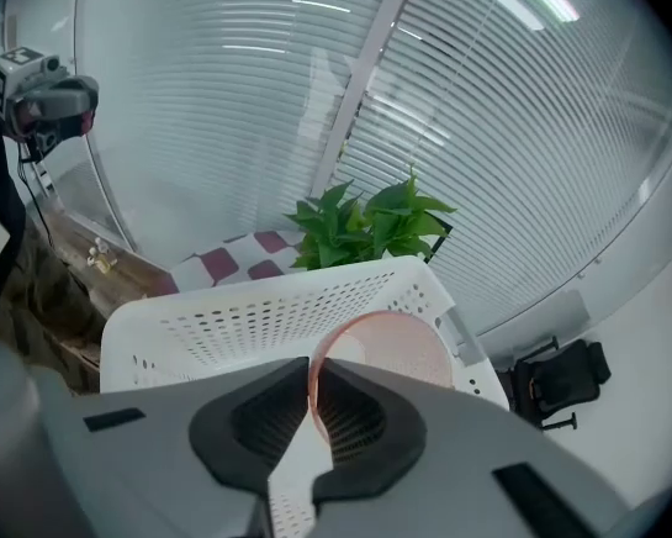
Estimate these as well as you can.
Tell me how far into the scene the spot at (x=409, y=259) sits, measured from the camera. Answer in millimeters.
255
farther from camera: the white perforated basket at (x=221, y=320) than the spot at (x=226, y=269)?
No.
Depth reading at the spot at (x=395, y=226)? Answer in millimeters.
283
